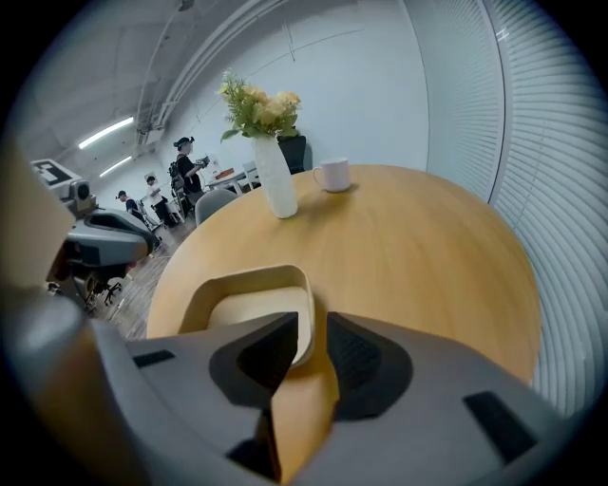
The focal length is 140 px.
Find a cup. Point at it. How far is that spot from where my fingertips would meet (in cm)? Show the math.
Where the fingertips would meet: pixel (298, 308), depth ≈ 10.7 cm
Cup: pixel (332, 175), depth ≈ 39.7 cm
Forward = object depth - fingertip depth = 39.7 - 10.7 = 29.0 cm
Right of the fingertips ≈ 8.3 cm
Down from the fingertips ≈ -24.9 cm
Total distance = sqrt(forward^2 + right^2 + down^2) = sqrt(29.0^2 + 8.3^2 + (-24.9)^2) = 39.1 cm
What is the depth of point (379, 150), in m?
1.399
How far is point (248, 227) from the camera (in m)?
0.387
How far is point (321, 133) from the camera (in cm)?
158.6
